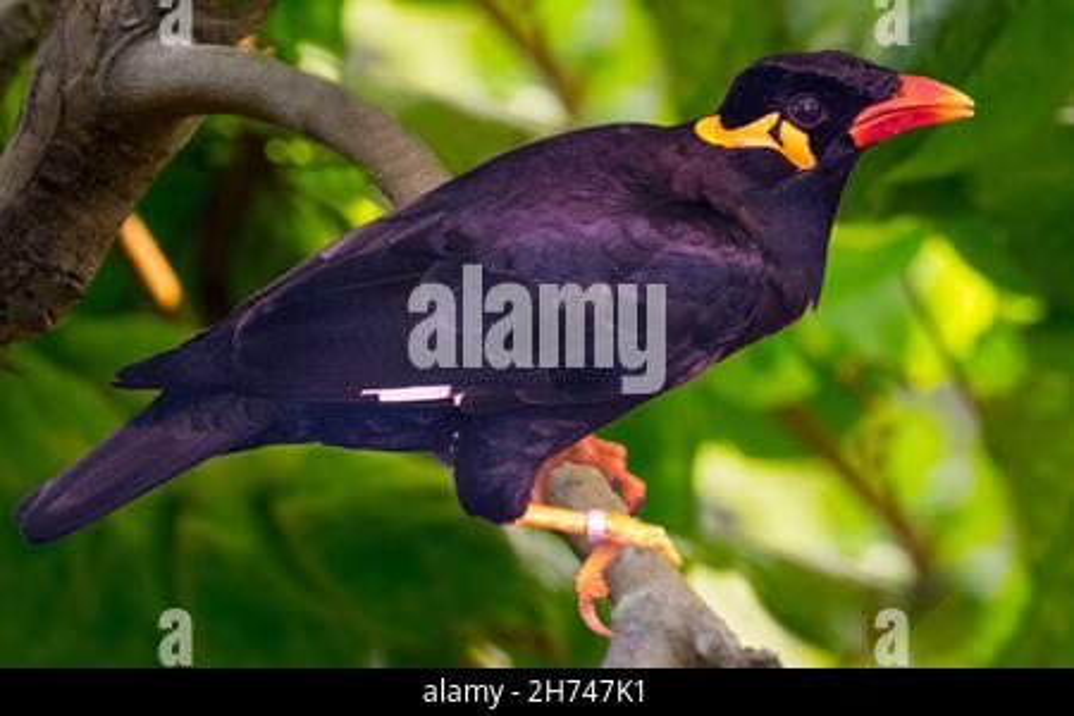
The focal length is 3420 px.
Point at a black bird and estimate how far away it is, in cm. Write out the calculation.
Pixel: (526, 232)
Edges: (25, 526), (970, 103)
Size in pixels = √((970 - 25)² + (526 - 103)²) = 1035 px
Physical size ≈ 28.0 cm
Depth = focal length × physical size / size in pixels = 3420 × 28.0 / 1035 = 92.5 cm
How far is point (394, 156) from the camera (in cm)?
97.2
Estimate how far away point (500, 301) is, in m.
0.93
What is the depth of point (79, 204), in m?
1.03
